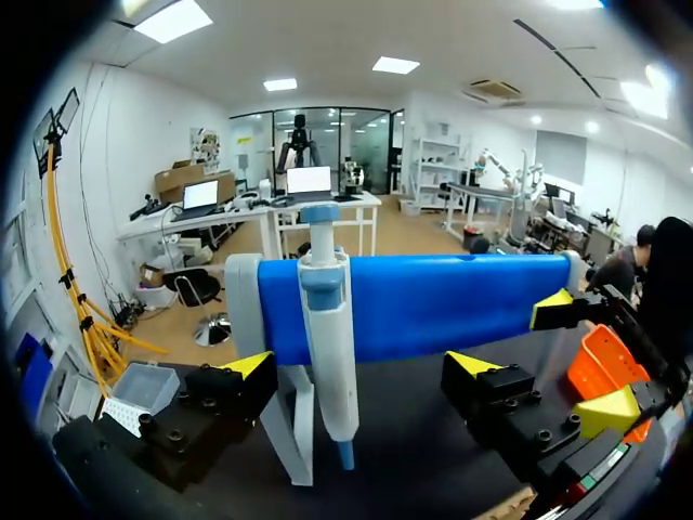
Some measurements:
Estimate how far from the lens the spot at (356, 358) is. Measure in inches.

5.7 in

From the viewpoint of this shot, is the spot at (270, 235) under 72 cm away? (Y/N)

N

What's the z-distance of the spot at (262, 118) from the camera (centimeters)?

425.4 cm

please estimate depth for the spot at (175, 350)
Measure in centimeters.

118.4 cm

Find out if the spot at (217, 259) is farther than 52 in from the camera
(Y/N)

Y

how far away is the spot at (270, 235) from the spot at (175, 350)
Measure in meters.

1.127 m

